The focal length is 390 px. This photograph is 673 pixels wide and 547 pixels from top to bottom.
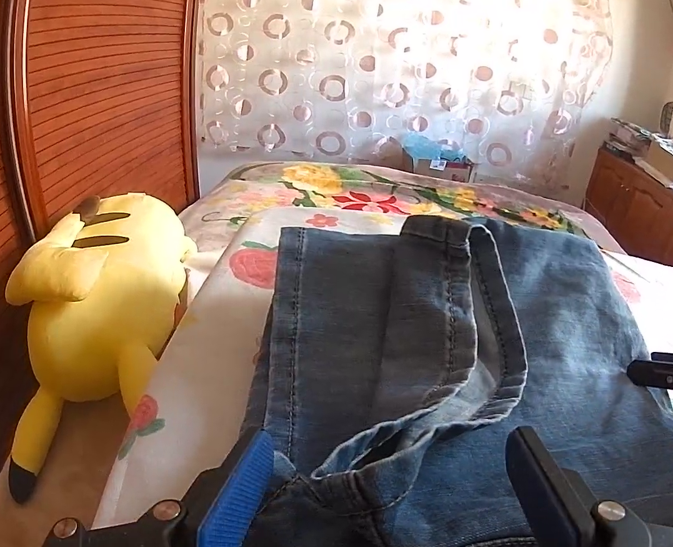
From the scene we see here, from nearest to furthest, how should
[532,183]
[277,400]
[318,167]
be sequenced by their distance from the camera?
[277,400], [318,167], [532,183]

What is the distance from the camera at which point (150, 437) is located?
0.181m

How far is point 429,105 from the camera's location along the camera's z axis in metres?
1.897

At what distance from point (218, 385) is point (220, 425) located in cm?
3.0

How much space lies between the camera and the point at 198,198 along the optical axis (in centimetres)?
125.3

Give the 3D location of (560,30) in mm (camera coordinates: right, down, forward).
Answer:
(1123, -1397, 1526)

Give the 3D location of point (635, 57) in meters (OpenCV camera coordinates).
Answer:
(1.648, -1.398, 1.487)

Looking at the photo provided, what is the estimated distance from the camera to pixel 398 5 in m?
1.623

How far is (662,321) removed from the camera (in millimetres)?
297

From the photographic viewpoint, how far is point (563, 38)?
154.6 cm

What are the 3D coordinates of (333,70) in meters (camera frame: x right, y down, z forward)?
(-0.049, -1.073, 1.826)

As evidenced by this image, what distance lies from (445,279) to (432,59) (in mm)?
1988

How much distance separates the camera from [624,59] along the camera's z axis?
4.970ft

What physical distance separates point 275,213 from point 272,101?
1753 millimetres

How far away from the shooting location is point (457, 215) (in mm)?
1175

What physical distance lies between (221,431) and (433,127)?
2057 millimetres

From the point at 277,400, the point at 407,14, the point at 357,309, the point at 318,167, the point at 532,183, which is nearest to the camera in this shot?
the point at 277,400

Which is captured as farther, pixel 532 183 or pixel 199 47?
pixel 532 183

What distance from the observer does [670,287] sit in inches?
14.52

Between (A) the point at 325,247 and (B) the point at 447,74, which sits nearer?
(A) the point at 325,247

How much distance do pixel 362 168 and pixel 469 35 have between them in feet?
3.542

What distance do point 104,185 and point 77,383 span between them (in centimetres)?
50.8

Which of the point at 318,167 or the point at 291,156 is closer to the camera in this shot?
the point at 318,167
